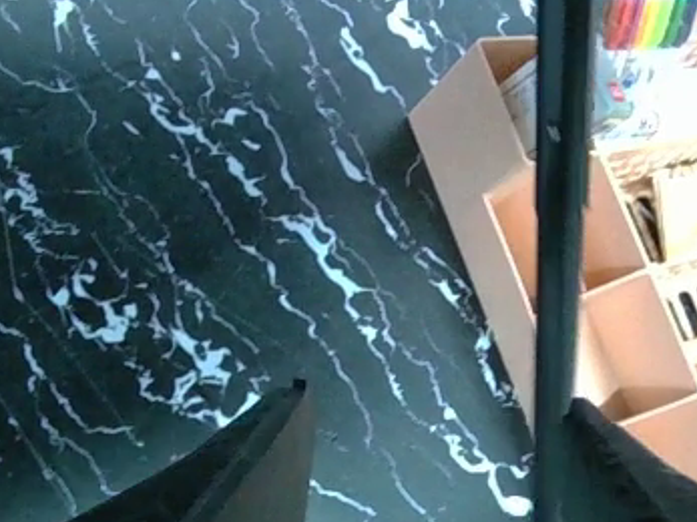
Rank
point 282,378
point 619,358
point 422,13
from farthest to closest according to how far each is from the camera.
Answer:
point 422,13
point 619,358
point 282,378

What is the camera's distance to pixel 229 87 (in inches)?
21.38

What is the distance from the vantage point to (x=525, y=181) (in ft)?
1.726

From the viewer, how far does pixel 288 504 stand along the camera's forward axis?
0.130 meters

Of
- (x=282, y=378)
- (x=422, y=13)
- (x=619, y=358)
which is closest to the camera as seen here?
(x=282, y=378)

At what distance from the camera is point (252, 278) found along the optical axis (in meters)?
0.501

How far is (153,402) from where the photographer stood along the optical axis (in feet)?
1.481

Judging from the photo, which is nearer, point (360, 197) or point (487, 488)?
point (487, 488)

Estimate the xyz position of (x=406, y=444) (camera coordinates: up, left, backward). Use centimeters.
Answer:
(-10.7, -3.5, -50.2)

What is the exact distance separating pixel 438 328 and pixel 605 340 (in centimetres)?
10.8

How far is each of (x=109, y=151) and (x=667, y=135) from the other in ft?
1.219

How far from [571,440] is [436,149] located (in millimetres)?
457

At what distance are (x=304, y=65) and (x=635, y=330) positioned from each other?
0.886 ft

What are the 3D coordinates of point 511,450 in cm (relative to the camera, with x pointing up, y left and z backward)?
(-11.8, -10.2, -53.0)

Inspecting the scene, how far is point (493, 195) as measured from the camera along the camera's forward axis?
538 millimetres

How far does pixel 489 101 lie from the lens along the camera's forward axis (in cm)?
52.3

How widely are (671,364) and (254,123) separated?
0.957ft

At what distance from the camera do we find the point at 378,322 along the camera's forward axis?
0.525 meters

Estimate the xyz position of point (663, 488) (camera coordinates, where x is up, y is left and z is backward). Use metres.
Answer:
(-0.026, -0.036, -0.096)

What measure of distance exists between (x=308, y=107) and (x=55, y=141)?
0.512ft

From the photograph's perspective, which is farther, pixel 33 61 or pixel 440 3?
pixel 440 3

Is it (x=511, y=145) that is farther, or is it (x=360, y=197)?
(x=360, y=197)

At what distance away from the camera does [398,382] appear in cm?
51.5
